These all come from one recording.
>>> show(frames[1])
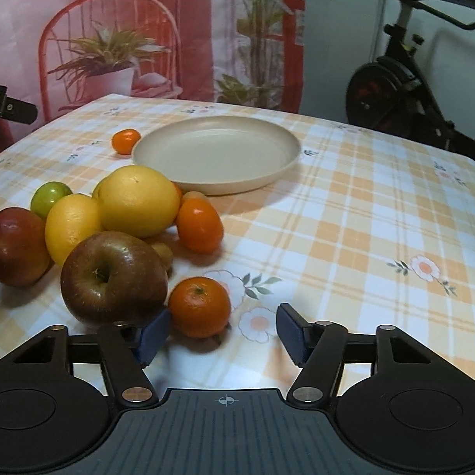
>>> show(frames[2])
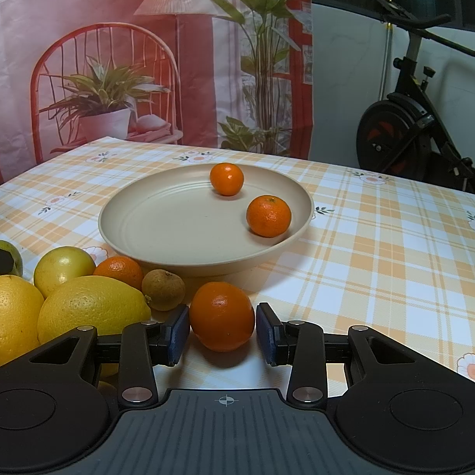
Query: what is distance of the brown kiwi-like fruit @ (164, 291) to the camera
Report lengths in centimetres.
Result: 17.4 centimetres
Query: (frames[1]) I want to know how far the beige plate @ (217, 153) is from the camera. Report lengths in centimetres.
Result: 34.6 centimetres
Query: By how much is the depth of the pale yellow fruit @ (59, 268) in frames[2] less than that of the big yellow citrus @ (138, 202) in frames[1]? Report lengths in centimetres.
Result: 3.2 centimetres
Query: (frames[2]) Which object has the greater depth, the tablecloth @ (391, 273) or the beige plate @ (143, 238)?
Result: The beige plate
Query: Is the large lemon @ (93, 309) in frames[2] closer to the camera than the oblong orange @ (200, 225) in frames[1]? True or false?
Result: True
